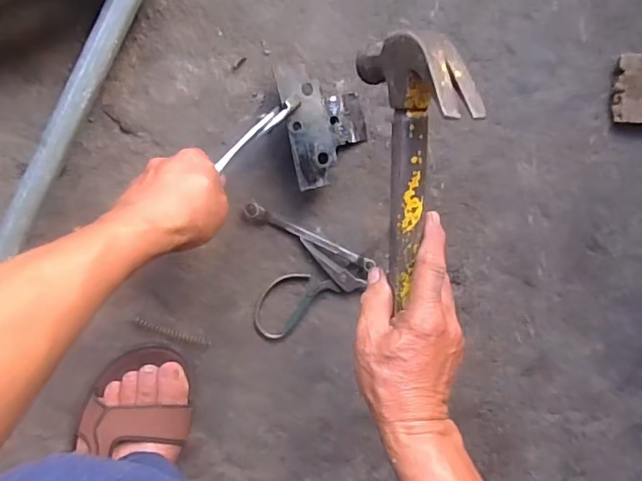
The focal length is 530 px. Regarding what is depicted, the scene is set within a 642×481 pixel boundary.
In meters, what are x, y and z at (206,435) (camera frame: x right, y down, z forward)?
(-0.115, 0.196, 0.537)

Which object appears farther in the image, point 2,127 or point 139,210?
point 2,127

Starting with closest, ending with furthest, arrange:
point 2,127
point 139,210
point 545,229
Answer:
point 139,210 < point 2,127 < point 545,229

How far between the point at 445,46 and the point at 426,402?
0.753 ft

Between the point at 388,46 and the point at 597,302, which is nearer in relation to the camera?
the point at 388,46

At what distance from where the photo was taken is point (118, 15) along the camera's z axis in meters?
0.455

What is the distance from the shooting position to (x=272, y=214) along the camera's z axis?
0.526 metres

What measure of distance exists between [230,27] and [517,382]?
0.461m

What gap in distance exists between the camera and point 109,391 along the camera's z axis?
505 mm

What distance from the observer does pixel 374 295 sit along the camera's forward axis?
392mm

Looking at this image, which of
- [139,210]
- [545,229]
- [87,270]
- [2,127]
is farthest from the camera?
[545,229]

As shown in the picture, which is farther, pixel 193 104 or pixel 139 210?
pixel 193 104

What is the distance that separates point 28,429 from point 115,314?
145 mm

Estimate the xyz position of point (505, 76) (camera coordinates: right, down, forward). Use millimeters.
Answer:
(186, -164, 536)

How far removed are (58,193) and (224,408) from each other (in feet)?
0.866

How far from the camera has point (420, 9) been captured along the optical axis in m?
0.527

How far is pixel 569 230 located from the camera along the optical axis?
55.4 centimetres

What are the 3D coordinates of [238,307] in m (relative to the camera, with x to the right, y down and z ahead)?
(-0.082, 0.067, 0.533)

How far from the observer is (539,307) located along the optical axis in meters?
0.558

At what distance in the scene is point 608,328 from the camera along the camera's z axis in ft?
1.861

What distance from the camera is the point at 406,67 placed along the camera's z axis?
342mm

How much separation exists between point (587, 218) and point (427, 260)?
0.905 ft

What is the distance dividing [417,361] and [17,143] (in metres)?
0.414
